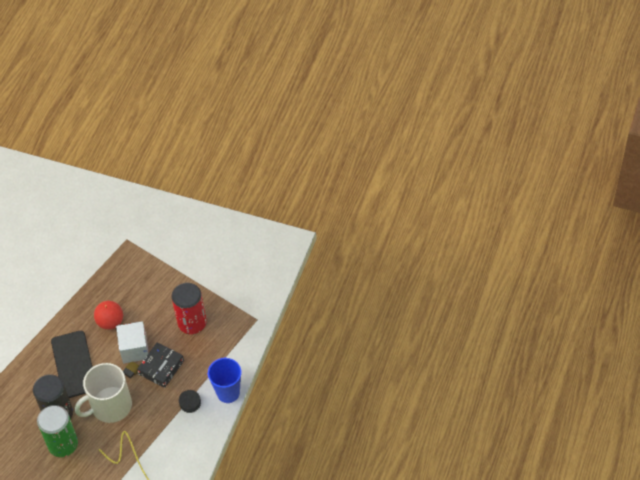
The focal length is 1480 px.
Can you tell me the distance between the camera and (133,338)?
10.691 ft

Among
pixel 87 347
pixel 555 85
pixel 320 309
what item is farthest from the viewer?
pixel 555 85

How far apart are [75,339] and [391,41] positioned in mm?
1771

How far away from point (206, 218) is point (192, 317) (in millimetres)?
328

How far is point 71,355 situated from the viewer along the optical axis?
3.298 metres

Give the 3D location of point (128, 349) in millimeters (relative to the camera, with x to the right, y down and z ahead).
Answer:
(-420, 240, 3246)

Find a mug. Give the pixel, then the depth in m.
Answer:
(106, 393), 3.246 m

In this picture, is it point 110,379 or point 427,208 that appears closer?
point 110,379

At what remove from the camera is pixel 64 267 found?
11.291ft

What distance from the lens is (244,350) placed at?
3.299 meters

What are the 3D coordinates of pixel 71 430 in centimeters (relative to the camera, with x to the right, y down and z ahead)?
(-52.3, 40.1, 311.6)

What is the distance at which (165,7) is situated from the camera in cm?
478.7

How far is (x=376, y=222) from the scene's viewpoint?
14.053ft

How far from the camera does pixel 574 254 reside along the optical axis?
4.196 m

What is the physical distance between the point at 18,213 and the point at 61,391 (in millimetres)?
589

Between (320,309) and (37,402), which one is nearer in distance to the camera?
(37,402)

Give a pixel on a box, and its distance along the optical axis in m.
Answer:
[160, 365], 3.252 m

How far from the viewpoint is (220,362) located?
318.8cm

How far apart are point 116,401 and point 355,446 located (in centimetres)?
93.0
